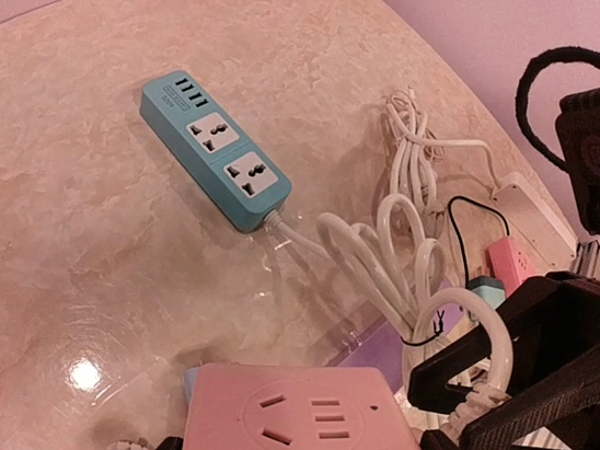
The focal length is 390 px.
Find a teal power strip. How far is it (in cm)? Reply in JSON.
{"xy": [237, 174], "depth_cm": 29.9}
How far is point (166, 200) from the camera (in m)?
0.30
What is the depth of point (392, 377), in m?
0.29
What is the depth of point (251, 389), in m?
0.10
